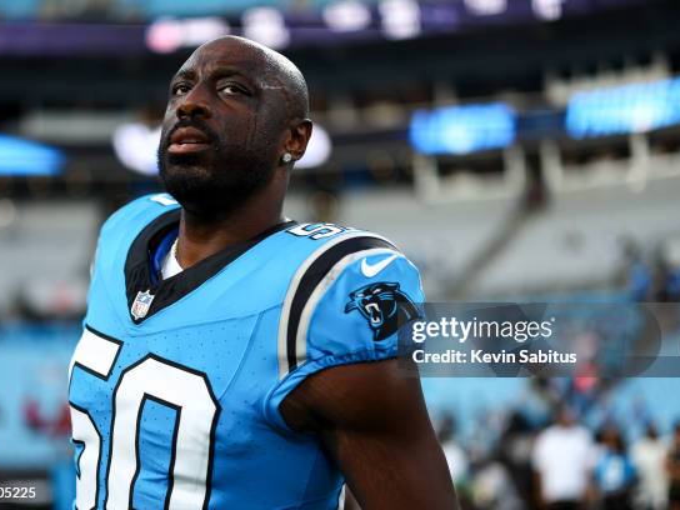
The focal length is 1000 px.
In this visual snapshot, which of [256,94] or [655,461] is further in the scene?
[655,461]

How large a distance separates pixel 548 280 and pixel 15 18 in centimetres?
1471

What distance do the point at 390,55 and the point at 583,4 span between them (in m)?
5.41

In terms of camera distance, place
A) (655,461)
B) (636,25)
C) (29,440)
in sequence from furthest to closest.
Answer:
(636,25) > (29,440) > (655,461)

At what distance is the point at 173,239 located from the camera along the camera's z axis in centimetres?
220

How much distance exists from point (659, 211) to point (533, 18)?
5466mm

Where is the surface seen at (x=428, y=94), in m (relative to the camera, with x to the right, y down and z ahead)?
(2.31, -4.20, 26.17)

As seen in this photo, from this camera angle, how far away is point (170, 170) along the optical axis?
1.90 metres

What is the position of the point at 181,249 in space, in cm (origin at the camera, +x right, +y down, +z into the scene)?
(-33, -1, 205)

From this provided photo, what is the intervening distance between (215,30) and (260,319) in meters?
24.4

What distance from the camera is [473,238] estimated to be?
76.7 feet

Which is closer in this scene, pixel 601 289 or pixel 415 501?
pixel 415 501

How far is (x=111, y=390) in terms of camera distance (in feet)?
6.02

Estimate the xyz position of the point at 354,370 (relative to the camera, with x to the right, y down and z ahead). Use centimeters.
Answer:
(2, 19, 166)

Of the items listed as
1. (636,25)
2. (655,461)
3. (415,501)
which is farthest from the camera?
(636,25)

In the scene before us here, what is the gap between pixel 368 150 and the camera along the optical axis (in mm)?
25103

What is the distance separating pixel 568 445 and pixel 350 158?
730 inches

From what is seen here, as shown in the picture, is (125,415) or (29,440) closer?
(125,415)

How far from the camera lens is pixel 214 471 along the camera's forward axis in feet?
5.66

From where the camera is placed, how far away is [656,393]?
5932mm

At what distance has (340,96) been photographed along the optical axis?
2675 centimetres

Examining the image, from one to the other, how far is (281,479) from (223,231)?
0.51 meters

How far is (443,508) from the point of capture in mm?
1715
